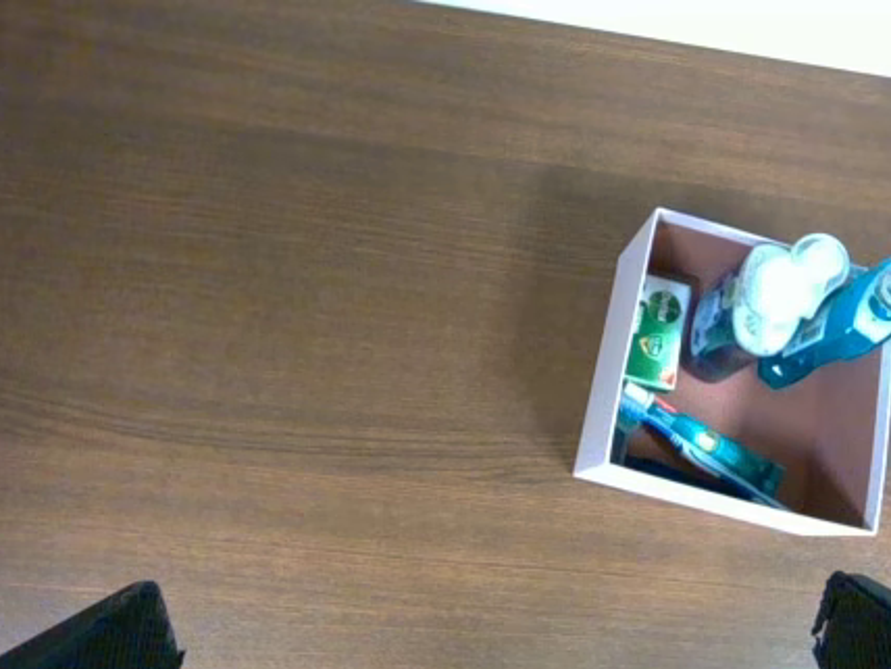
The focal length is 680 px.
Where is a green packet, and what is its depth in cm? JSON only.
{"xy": [663, 301], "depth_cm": 53.6}
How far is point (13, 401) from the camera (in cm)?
48.7
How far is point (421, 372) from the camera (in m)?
0.529
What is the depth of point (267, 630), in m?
0.473
